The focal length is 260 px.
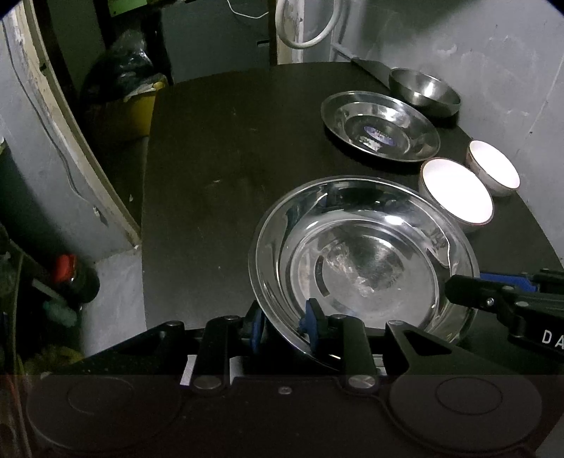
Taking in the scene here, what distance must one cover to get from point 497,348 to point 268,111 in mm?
400

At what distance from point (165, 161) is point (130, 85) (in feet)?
4.671

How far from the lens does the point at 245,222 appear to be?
241mm

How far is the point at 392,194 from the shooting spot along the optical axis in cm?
20.9

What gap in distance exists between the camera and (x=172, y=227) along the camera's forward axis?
0.778ft

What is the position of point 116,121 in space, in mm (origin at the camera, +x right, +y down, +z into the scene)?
(-1075, -779, 1295)

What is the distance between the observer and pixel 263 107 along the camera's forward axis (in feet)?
1.144

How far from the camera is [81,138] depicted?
0.631 metres

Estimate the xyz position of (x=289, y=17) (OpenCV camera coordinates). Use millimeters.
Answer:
(12, -642, 543)

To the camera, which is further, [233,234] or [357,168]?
[357,168]

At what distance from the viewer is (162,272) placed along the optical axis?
21.3 cm

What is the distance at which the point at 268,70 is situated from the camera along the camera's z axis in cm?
42.9

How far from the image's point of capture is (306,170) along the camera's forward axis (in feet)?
0.908

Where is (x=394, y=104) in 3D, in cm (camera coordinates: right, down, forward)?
(16.2, -20.5, 32.7)

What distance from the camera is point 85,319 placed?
911 millimetres

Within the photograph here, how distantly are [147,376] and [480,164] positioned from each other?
1.172 ft

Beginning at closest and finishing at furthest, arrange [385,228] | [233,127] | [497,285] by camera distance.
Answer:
[497,285], [385,228], [233,127]

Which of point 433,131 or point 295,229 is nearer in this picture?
point 295,229

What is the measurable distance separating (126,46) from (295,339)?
1.845m

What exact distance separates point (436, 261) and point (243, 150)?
237 millimetres

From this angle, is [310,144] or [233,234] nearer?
[233,234]

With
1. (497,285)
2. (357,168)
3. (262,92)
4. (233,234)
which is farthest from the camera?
(262,92)

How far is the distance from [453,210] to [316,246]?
0.134 meters
